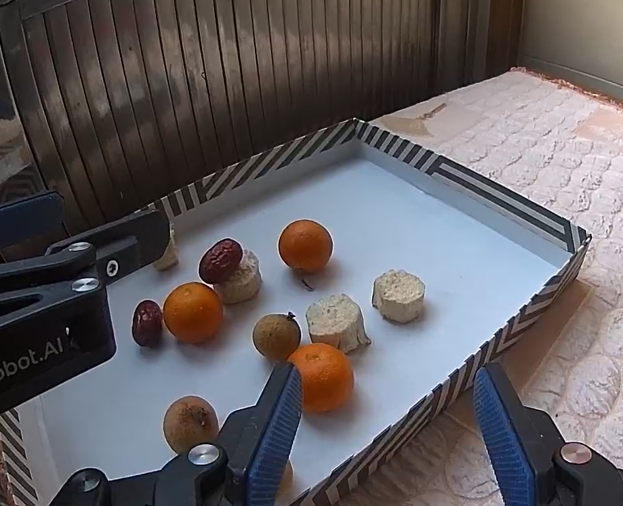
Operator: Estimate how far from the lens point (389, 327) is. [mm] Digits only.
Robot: 222
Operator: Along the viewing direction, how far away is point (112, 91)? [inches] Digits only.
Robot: 13.9
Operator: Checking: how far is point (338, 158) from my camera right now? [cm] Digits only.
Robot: 36.1
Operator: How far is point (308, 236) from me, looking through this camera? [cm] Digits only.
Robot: 24.4
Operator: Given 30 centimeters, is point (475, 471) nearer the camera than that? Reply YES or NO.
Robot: YES.
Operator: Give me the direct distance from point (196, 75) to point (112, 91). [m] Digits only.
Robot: 0.095
